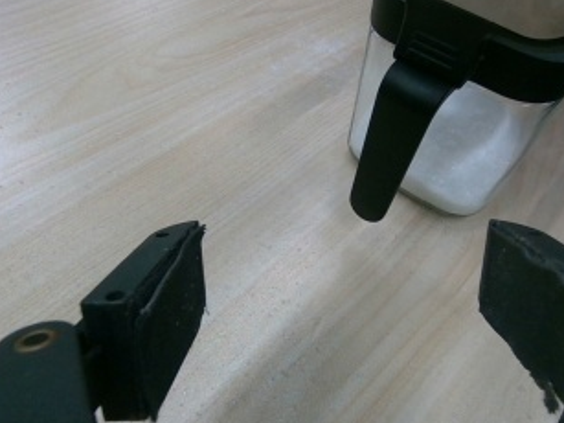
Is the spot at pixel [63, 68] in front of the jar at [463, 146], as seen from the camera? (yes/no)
No
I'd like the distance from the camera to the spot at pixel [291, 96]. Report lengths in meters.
Approx. 0.222 m
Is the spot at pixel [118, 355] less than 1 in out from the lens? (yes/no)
No
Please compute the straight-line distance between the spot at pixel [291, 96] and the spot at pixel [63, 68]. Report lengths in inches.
Approx. 5.0 in
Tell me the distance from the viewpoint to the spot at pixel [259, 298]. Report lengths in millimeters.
Approx. 151 mm
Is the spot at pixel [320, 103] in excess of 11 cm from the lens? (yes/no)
Yes
